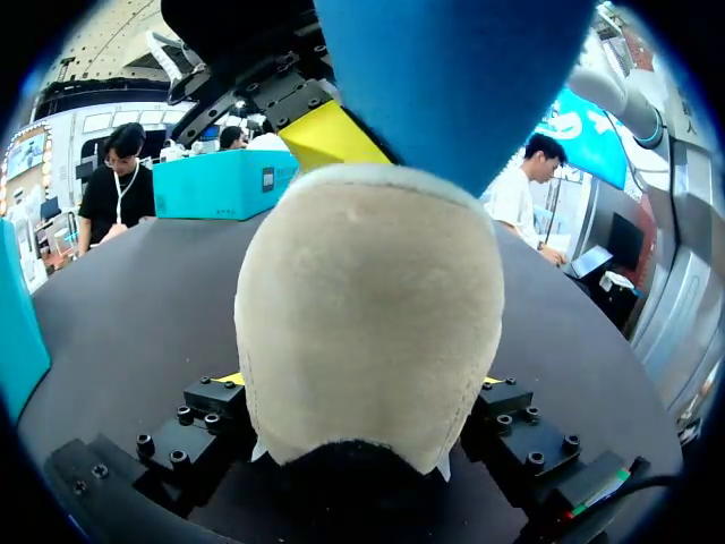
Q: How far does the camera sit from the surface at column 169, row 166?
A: 0.366 m.
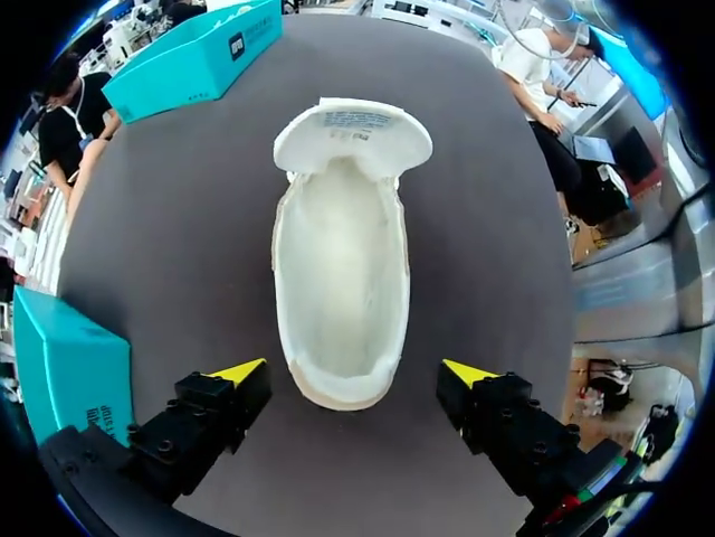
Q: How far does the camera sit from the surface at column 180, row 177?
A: 0.241 m.
